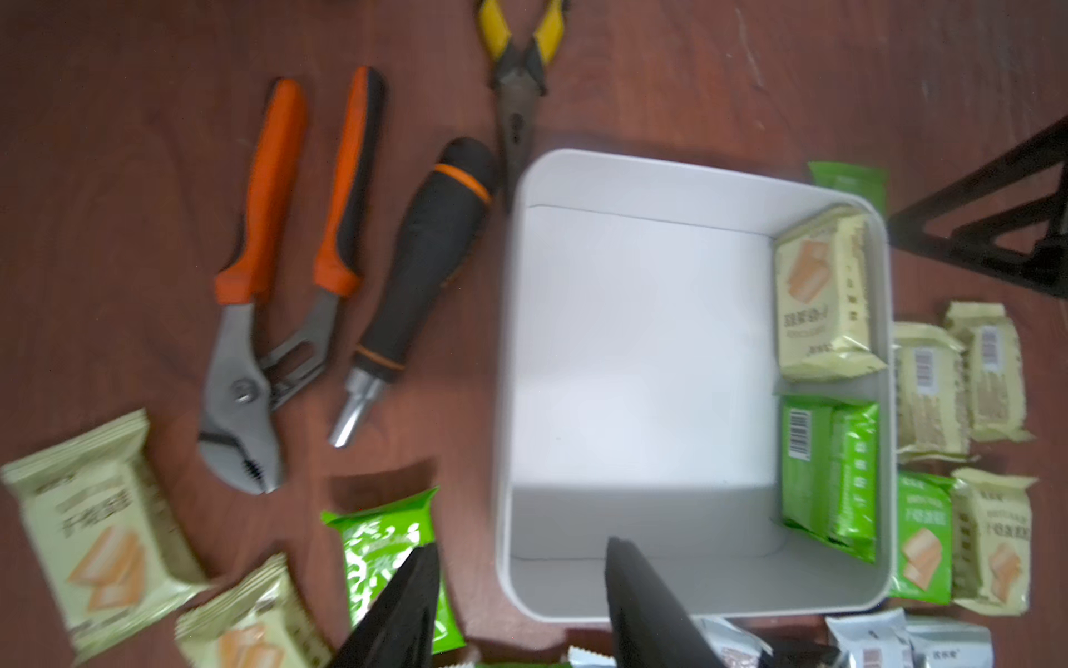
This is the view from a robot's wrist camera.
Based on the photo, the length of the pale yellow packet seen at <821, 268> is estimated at 0.085 meters.
